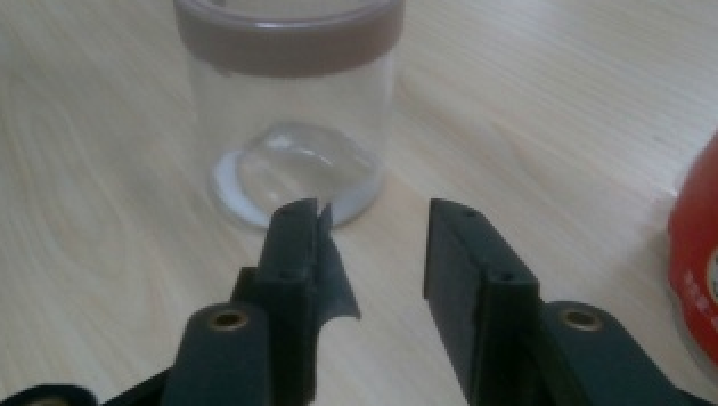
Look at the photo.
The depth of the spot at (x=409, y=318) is 18.5 cm.
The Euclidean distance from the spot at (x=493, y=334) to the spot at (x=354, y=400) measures 10.2 cm.
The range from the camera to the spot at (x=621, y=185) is 24.4 cm.
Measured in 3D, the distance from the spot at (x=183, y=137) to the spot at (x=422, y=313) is 15.1 cm.
